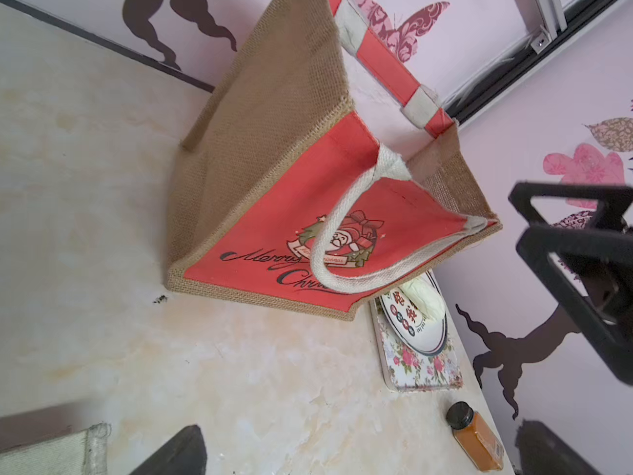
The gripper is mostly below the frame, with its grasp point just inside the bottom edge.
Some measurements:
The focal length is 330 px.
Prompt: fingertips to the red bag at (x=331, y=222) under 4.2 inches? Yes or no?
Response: No

